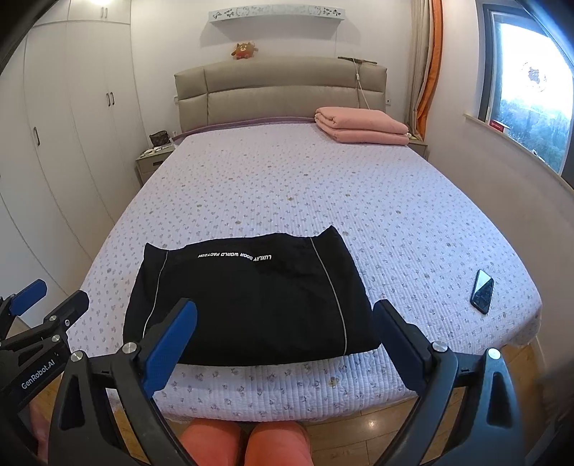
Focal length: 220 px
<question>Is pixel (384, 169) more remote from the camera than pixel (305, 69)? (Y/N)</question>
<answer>N</answer>
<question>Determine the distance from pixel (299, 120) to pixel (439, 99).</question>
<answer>approx 5.0 feet</answer>
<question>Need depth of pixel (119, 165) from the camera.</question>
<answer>That's 4.4 feet.</answer>
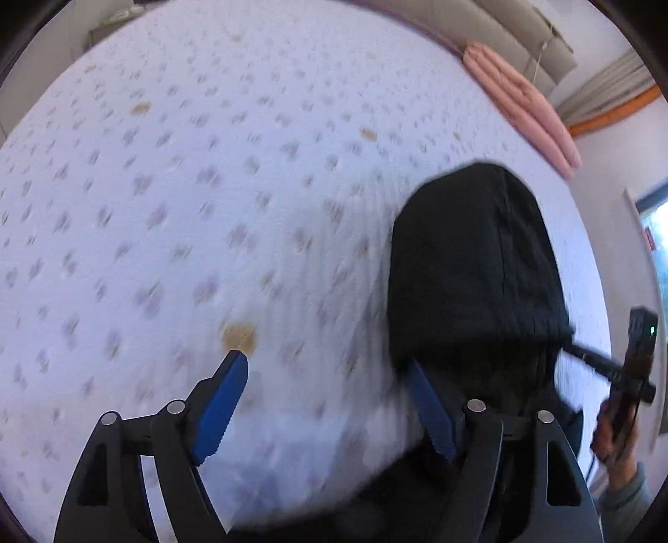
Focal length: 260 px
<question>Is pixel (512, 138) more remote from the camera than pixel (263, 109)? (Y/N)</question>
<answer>Y</answer>
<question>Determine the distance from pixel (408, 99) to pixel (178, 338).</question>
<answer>approx 1.4 feet</answer>
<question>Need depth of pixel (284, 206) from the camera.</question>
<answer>That's 0.6 feet.</answer>
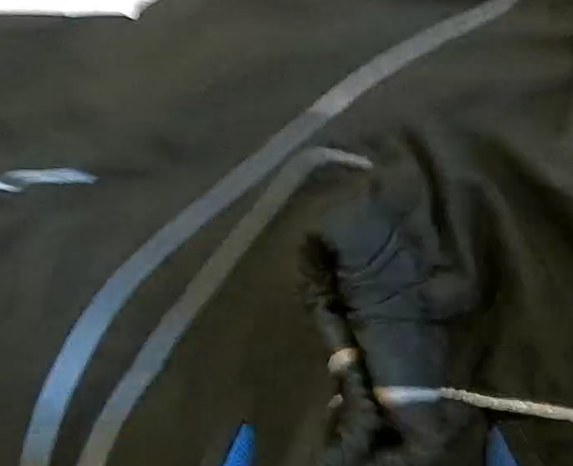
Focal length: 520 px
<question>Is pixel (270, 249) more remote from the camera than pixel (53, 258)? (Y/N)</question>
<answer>N</answer>
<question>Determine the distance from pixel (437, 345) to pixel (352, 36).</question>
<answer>approx 0.5 feet</answer>
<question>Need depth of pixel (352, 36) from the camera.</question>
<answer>That's 0.8 feet.</answer>
